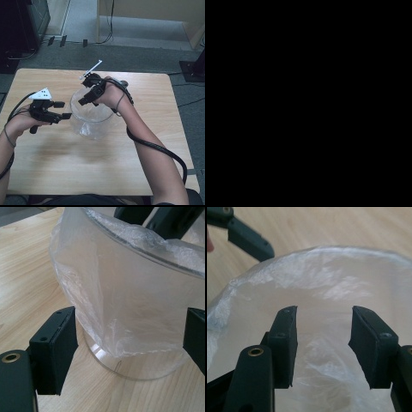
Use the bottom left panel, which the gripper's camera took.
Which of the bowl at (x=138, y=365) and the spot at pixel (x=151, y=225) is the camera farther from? The bowl at (x=138, y=365)
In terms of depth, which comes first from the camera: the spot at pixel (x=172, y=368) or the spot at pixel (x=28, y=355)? The spot at pixel (x=28, y=355)
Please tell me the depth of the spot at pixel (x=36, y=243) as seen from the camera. 34.7 cm
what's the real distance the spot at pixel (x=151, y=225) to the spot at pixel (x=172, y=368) 18.3 cm
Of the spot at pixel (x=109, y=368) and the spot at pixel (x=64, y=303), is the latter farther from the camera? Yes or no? Yes
